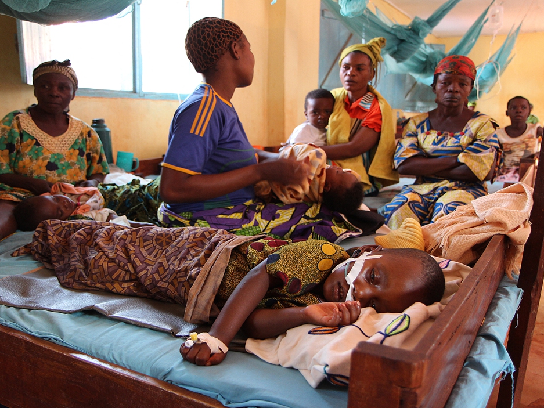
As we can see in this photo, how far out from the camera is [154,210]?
247cm

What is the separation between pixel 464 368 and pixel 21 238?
1927 mm

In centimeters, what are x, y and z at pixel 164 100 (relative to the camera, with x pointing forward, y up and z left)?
(410, 97, 101)

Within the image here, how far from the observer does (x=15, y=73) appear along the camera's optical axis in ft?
9.11

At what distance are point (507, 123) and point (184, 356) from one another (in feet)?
38.5

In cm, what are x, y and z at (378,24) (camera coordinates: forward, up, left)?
(419, 168, -100)

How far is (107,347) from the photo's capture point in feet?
3.78

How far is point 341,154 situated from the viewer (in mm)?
2862

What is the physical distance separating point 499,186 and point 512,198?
7.97 ft

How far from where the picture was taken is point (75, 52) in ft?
10.6

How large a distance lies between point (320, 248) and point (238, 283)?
0.26 m

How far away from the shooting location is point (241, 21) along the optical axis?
4.78 metres

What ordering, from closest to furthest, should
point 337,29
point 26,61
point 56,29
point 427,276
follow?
point 427,276, point 26,61, point 56,29, point 337,29

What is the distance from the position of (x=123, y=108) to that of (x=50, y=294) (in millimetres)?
2489

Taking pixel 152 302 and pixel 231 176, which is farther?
pixel 231 176

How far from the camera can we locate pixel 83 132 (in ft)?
8.67

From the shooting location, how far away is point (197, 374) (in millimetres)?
1004

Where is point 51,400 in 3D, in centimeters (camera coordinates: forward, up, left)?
(118, -54, 60)

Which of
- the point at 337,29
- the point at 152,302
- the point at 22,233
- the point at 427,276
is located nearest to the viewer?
the point at 427,276

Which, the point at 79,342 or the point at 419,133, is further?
the point at 419,133

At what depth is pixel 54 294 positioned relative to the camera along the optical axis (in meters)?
1.48

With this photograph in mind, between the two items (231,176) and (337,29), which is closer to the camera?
(231,176)

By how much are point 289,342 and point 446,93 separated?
207 cm
